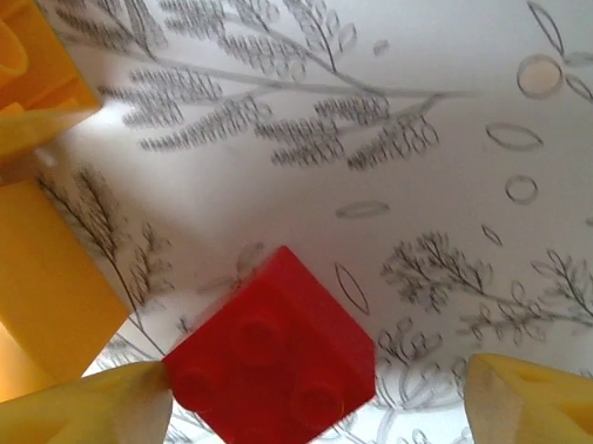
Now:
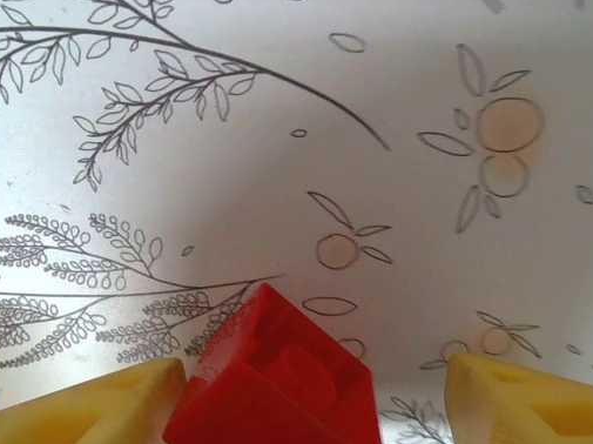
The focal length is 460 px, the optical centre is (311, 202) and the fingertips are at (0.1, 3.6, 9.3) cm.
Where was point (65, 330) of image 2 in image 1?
[223, 117]
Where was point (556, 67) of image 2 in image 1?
out of view
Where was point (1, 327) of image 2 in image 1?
[155, 102]
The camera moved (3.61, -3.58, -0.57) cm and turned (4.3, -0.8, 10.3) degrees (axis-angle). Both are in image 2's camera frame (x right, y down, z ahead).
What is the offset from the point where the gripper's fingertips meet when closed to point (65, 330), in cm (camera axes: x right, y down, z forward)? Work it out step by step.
Same point in image 1: (223, 117)
Lens distortion: small
With the camera's turn undone = (223, 117) rotated by (-4.3, 0.8, -10.3) degrees = (220, 169)
Parallax in y = 169 - 330 = -161 px
Pixels from centre = 169 - 202 = -33 px
Depth = (focal length * move down - pixels from centre * move ahead) / parallax = (460 * (-3.58) - (-33) * (-0.57)) / (-161) = (-1646.8 - 18.81) / (-161) = -1665.61 / (-161) = 10.3 cm
Right of the camera = (x - centre x) * depth / focal length = (65 - 311) * 10.3 / 460 = -5.5 cm
Down from the camera = (y - centre y) * depth / focal length = (330 - 202) * 10.3 / 460 = 2.9 cm
Offset = (right, down, depth) - fingertips = (-5.5, 2.9, 10.3) - (0.1, 3.6, 9.3) = (-5.6, -0.7, 1.0) cm
If I closed now, would that point be between the fingertips? no
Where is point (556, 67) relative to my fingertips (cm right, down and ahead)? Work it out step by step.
Same point in image 1: out of view, so can't triangulate
Depth by eye ≈ 8.7 cm
Right of the camera = (x - centre x) * depth / focal length = (556 - 311) * 8.7 / 460 = 4.6 cm
Down from the camera = (y - centre y) * depth / focal length = (67 - 202) * 8.7 / 460 = -2.6 cm
Offset = (right, down, depth) - fingertips = (4.6, -2.6, 8.7) - (0.1, 3.6, 9.3) = (4.5, -6.2, -0.6) cm
If I closed now, would that point be between the fingertips? no
